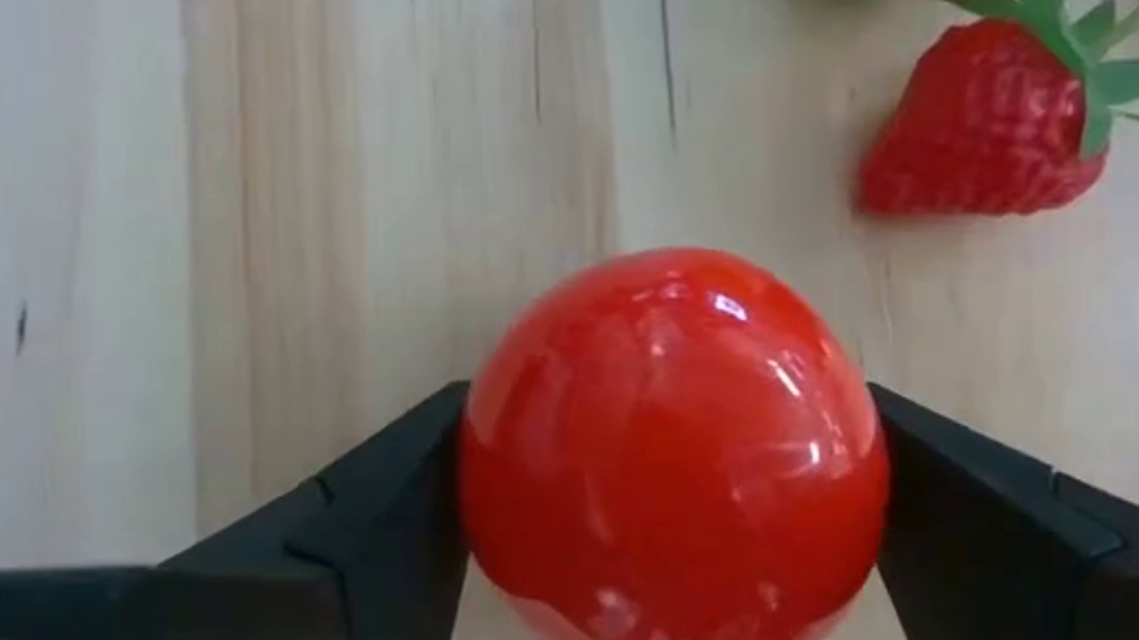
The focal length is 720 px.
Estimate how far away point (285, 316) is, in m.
0.116
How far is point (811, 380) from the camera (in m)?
0.078
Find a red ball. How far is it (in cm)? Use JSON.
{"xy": [672, 457], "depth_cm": 7.4}
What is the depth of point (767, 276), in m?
0.087
